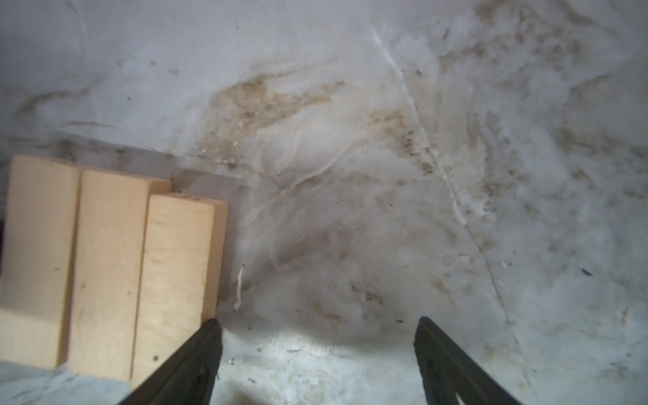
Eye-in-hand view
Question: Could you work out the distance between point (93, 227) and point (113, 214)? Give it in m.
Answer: around 0.009 m

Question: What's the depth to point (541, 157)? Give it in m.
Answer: around 0.099 m

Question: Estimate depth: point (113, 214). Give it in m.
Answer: around 0.084 m

